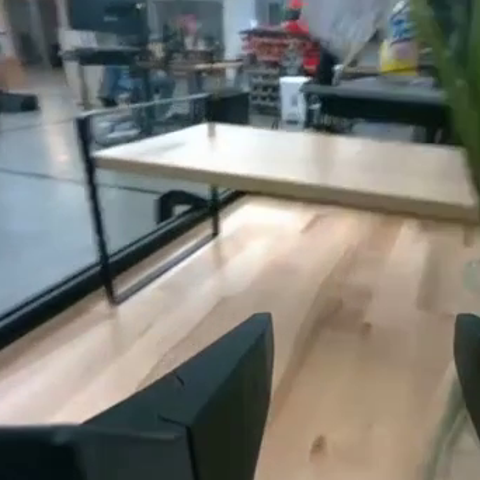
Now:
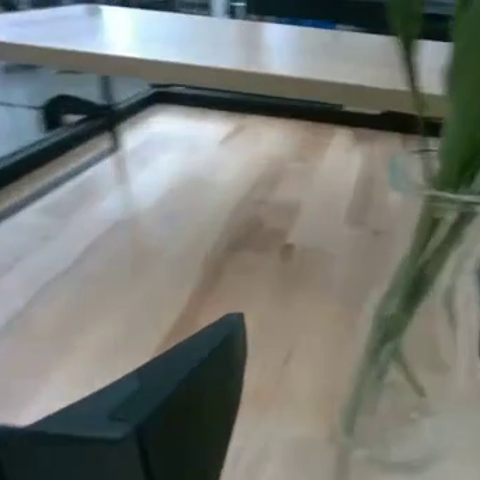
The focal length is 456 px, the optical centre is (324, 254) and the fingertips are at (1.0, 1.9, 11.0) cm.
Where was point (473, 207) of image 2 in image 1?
out of view
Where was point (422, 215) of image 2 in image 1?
out of view
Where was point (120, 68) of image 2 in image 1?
[233, 182]
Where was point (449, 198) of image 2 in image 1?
out of view
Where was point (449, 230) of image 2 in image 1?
out of view
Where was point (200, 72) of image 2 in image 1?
[295, 187]
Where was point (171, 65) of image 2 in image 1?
[274, 182]
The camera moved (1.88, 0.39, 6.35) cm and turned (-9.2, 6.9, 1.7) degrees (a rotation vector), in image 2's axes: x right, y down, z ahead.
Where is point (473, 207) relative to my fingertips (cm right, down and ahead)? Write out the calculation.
In image 1: out of view, so can't triangulate
Estimated depth ≈ 15.6 cm
Right of the camera = (x - centre x) · depth / focal length = (473 - 324) · 15.6 / 456 = 5.1 cm
Down from the camera = (y - centre y) · depth / focal length = (207 - 254) · 15.6 / 456 = -1.6 cm
From the fingertips = (right, down, depth) - fingertips = (5.1, -1.6, 15.6) - (1.0, 1.9, 11.0) = (4.1, -3.5, 4.6) cm
Between the fingers? no
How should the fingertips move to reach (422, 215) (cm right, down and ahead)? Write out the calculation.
In image 1: out of view, so can't triangulate
Estimated depth ≈ 16.5 cm
Right of the camera = (x - centre x) · depth / focal length = (422 - 324) · 16.5 / 456 = 3.5 cm
Down from the camera = (y - centre y) · depth / focal length = (215 - 254) · 16.5 / 456 = -1.4 cm
From the fingertips = (right, down, depth) - fingertips = (3.5, -1.4, 16.5) - (1.0, 1.9, 11.0) = (2.5, -3.3, 5.5) cm
Between the fingers? no
